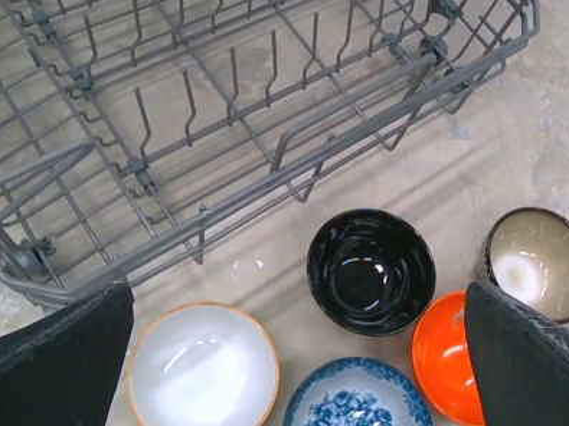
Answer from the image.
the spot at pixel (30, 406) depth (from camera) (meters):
0.10
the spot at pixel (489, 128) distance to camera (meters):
0.62
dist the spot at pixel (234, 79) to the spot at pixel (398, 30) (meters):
0.22
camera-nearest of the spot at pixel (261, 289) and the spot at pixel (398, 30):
spot at pixel (261, 289)
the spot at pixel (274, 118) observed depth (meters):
0.58
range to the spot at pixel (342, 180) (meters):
0.57
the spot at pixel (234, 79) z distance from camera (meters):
0.58
